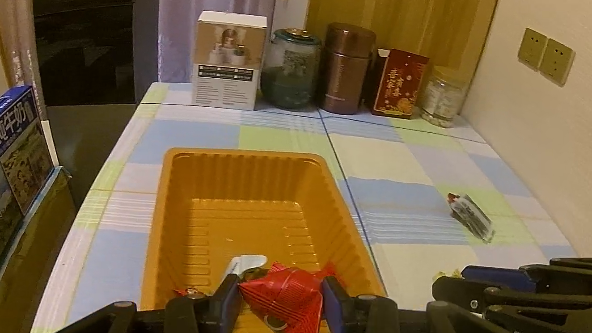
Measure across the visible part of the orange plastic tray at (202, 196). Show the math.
Actual size ≈ 21.2 cm
Edges: (151, 229), (351, 217)
Apparent size = √((351 - 151)² + (229 - 217)²) = 200 px
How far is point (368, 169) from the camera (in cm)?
56.9
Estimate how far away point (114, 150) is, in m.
0.499
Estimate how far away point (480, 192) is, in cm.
56.8
